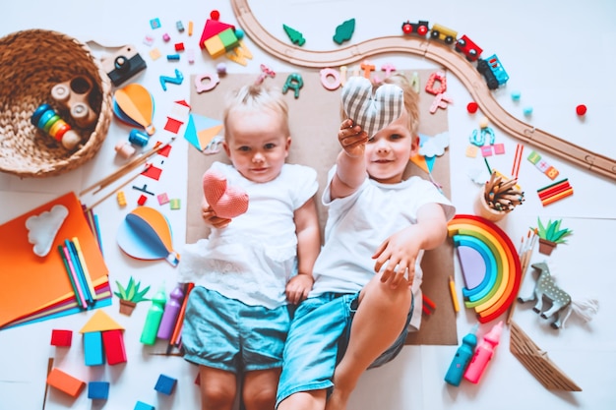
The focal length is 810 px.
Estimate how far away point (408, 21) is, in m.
1.849
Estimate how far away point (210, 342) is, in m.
1.601
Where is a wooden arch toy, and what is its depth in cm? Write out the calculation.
Location: (485, 265)
Endpoints: (471, 215), (500, 315)
Span in the image = sqrt((500 - 471)^2 + (315 - 215)^2) = 104 px
Physical span ≈ 21.9 cm
Distance from the camera = focal length * physical span / span in the image = 810 * 21.9 / 104 = 170.6 cm
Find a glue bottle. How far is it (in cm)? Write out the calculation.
Location: (483, 354)
Endpoints: (468, 380), (502, 321)
Span in the image = sqrt((502 - 468)^2 + (380 - 321)^2) = 68 px
Physical span ≈ 14.1 cm
Distance from the camera = focal length * physical span / span in the image = 810 * 14.1 / 68 = 168.0 cm
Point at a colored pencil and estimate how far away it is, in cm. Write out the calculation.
Location: (180, 320)
Endpoints: (169, 352), (190, 283)
Span in the image = sqrt((190 - 169)^2 + (352 - 283)^2) = 72 px
Physical span ≈ 15.1 cm
Distance from the camera = focal length * physical span / span in the image = 810 * 15.1 / 72 = 169.9 cm
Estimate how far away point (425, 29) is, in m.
1.818
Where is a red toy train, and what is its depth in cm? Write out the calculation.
Location: (462, 47)
Endpoints: (406, 21), (508, 79)
Span in the image = sqrt((508 - 406)^2 + (79 - 21)^2) = 117 px
Physical span ≈ 26.1 cm
Distance from the camera = focal length * physical span / span in the image = 810 * 26.1 / 117 = 180.7 cm
